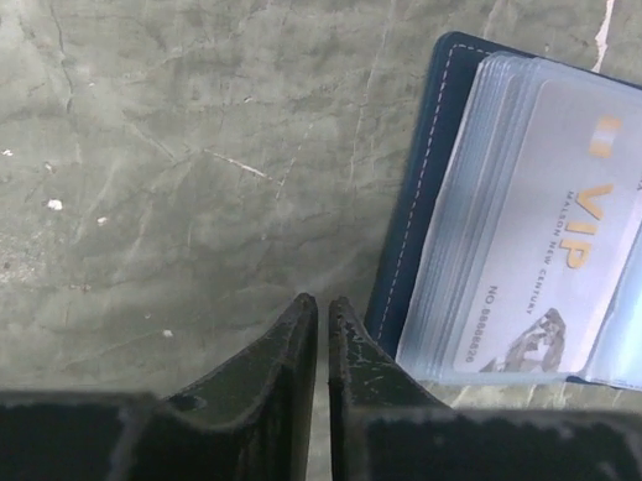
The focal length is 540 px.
The estimated depth of the pale VIP credit card located at (599, 132) from the camera is 6 in.
The maximum extent of the pale VIP credit card located at (599, 132) is roughly 3 in.
